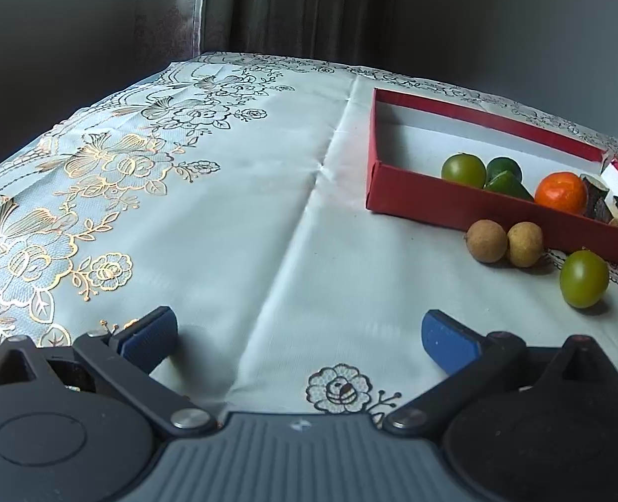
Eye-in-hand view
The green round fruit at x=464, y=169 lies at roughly 9.5 inches from the camera.
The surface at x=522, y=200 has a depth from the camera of 8.0 inches.
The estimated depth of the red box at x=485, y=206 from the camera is 8.3 inches.
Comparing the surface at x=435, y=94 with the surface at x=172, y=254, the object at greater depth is the surface at x=435, y=94.
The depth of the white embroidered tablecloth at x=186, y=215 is 8.4 inches.
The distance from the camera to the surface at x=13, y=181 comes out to 8.8 inches.
